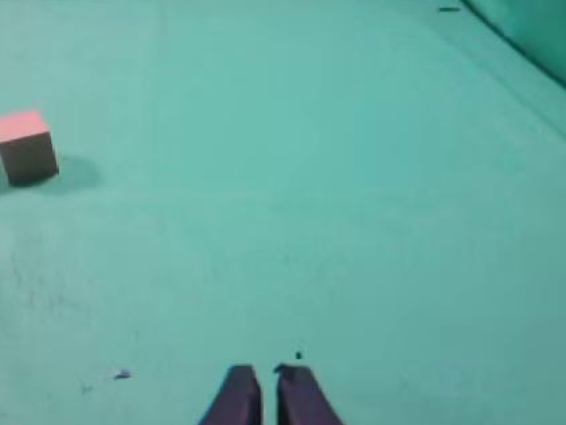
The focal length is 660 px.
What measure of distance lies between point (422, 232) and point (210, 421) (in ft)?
0.832

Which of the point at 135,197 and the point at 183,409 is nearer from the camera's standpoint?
the point at 183,409

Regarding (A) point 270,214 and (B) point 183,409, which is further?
(A) point 270,214

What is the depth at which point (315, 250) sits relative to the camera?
321 millimetres

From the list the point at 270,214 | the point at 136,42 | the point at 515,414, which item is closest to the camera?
the point at 515,414

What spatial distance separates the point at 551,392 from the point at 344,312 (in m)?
0.087

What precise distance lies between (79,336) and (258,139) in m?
0.171

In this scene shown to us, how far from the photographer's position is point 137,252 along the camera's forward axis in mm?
321

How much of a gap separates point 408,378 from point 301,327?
0.161 ft

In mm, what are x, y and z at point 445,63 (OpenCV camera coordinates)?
(115, -105, 475)

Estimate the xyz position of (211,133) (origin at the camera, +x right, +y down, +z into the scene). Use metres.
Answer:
(-0.044, -0.048, 0.405)

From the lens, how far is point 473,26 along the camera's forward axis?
0.518 meters

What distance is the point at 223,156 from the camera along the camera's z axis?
1.268 ft

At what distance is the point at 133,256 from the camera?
1.046 ft

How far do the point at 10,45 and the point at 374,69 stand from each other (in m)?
0.276

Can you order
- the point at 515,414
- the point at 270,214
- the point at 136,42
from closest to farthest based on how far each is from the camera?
the point at 515,414
the point at 270,214
the point at 136,42

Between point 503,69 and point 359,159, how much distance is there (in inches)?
6.04

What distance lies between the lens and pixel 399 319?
0.942 feet

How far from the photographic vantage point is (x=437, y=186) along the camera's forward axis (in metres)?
0.363

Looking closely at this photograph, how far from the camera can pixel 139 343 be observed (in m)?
0.276

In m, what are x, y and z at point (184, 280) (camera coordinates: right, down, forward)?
(-0.046, 0.032, 0.306)

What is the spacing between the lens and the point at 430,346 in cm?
27.6
